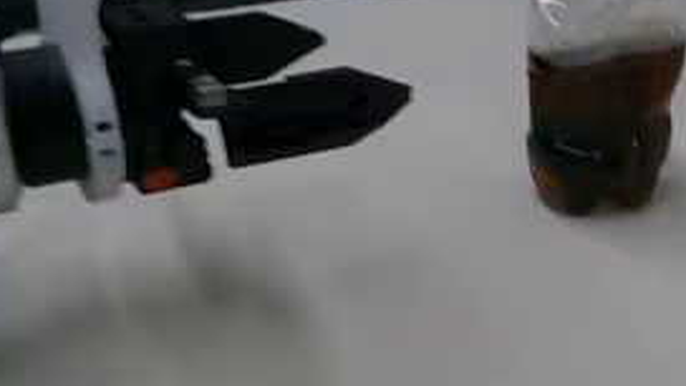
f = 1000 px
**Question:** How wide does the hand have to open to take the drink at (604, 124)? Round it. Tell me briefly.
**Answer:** The drink at (604, 124) is approximately 0.06 metres in width.

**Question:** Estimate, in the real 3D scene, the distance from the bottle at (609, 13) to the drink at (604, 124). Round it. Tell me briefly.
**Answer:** A string stretched from the bottle at (609, 13) to the drink at (604, 124) would measure 0.04 metres.

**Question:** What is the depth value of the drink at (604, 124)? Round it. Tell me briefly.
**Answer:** The drink at (604, 124) sits 0.41 metres from the camera.

